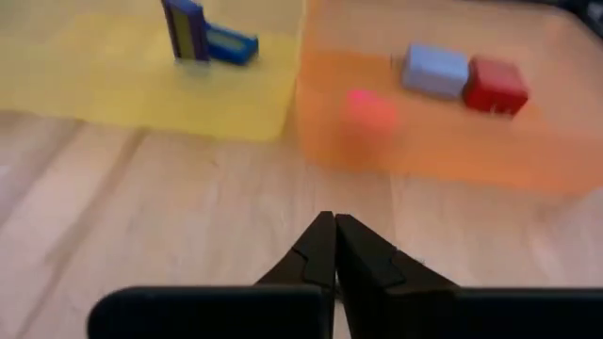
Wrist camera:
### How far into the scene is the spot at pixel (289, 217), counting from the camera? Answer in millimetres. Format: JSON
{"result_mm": 199}

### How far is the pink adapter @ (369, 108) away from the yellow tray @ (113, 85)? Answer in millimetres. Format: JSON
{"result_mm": 169}

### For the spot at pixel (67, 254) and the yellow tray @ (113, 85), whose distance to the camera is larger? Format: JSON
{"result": "yellow tray @ (113, 85)"}

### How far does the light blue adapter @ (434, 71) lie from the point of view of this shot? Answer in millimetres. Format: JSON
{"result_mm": 283}

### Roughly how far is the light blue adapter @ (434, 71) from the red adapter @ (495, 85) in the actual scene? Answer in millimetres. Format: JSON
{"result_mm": 53}

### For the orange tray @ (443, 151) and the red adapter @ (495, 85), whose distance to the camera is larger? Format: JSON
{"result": "red adapter"}

